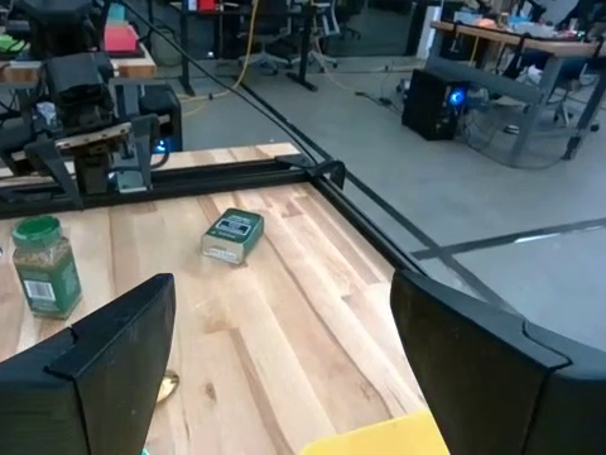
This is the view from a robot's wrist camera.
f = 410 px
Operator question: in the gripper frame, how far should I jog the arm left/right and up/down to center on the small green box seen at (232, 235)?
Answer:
4.0 cm to the left; 14.5 cm down
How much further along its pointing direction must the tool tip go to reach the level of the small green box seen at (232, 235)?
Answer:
40.3 cm
